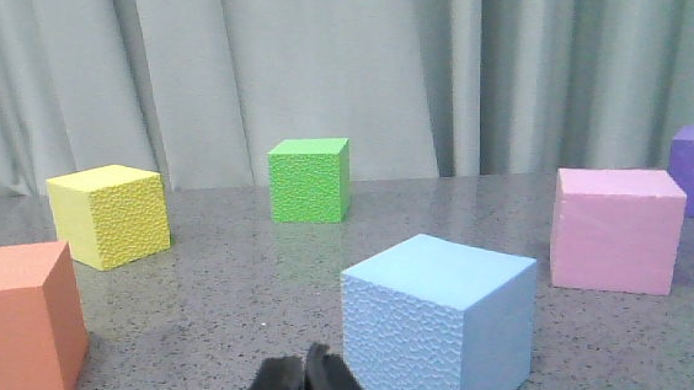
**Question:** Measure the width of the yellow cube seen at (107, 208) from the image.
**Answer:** About 0.083 metres.

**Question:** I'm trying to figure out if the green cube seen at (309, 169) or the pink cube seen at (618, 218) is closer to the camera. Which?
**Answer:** The pink cube.

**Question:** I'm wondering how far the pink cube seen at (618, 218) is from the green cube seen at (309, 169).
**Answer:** About 0.236 metres.

